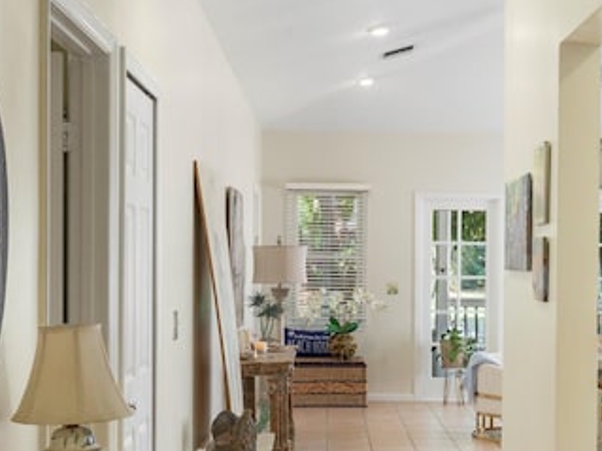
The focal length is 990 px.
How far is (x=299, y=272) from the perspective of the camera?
7.71 m

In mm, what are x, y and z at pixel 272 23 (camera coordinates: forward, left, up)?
(5859, 163, 1180)

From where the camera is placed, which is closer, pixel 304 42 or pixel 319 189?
pixel 304 42

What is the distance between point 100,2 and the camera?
300 cm

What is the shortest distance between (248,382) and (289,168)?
398cm

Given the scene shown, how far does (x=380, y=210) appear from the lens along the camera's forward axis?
1017 cm

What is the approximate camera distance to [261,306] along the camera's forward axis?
26.2 ft

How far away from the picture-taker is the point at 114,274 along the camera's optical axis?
10.3 feet

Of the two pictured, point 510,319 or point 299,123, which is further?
point 299,123

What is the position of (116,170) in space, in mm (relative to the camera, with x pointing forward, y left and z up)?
(3151, 582, 171)

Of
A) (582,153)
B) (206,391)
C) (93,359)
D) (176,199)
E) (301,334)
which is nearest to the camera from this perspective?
(93,359)

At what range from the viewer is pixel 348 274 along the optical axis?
33.3 ft

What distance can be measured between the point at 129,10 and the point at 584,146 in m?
1.58

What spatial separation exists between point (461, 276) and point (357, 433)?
8.43 feet

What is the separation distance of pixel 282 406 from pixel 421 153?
4.24m

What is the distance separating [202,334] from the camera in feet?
17.3

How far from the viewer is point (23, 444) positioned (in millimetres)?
2215

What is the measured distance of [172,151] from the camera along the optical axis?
4.27 m

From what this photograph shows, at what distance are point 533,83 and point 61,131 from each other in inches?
61.7

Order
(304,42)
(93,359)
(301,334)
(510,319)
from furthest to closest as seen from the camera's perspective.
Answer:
(301,334) → (304,42) → (510,319) → (93,359)

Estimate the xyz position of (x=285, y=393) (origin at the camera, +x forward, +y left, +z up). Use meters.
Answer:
(6.79, 0.10, -1.16)

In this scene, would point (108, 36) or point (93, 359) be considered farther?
point (108, 36)

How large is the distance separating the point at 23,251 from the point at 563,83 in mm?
1657
